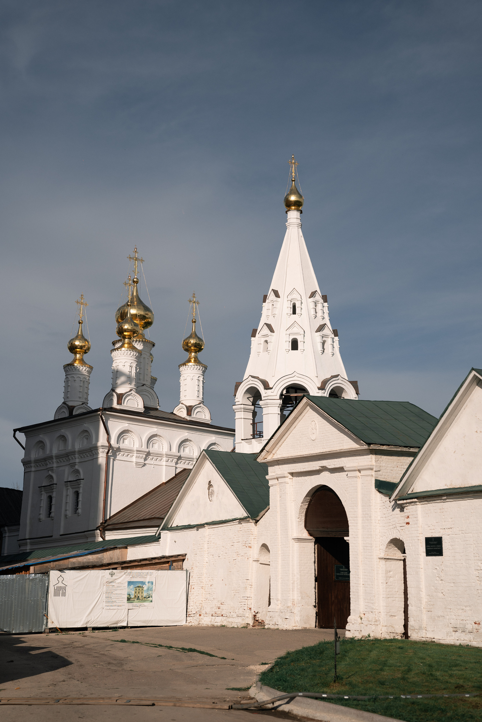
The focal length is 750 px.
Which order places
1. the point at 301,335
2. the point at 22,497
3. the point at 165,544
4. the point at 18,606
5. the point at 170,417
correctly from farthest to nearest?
1. the point at 22,497
2. the point at 170,417
3. the point at 301,335
4. the point at 165,544
5. the point at 18,606

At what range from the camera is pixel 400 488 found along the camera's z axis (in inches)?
584

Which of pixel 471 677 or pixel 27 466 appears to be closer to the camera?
pixel 471 677

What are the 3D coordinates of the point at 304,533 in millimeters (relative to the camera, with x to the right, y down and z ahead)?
(1556, 4216, 18266)

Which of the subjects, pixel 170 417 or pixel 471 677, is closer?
pixel 471 677

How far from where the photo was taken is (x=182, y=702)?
27.9 ft

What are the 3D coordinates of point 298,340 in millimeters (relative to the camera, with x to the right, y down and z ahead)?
(2360, -822, 30625)

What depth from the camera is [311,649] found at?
41.1 ft

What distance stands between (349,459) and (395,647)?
5123mm

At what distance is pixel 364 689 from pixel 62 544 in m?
28.7

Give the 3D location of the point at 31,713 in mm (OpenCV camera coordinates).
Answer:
(-2239, 3777, 8031)

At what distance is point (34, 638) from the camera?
17375 millimetres

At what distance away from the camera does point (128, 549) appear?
25109 millimetres

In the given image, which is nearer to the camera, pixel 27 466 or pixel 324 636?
pixel 324 636

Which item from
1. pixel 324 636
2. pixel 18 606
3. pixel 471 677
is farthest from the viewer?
pixel 18 606

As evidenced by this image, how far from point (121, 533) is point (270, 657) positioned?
2000cm

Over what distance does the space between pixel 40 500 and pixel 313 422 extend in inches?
929

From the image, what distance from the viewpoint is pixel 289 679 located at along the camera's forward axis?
953 centimetres

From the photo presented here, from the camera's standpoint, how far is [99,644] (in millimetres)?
15438

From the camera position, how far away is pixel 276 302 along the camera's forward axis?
103 ft

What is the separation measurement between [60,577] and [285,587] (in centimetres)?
575

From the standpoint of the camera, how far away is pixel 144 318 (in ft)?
140

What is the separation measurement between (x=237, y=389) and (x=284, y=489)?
38.6 ft
